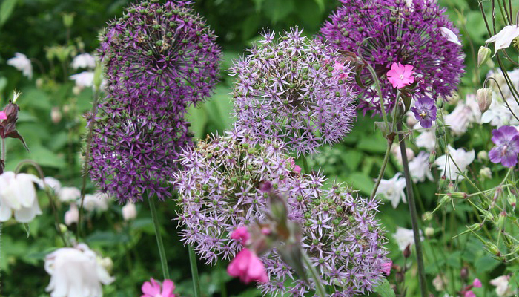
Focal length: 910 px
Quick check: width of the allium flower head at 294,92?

~8.2 centimeters.

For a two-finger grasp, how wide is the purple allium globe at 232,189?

~9.1 centimeters.

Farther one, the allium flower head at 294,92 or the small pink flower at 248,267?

The allium flower head.

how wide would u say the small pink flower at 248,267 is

~2.1 centimeters.

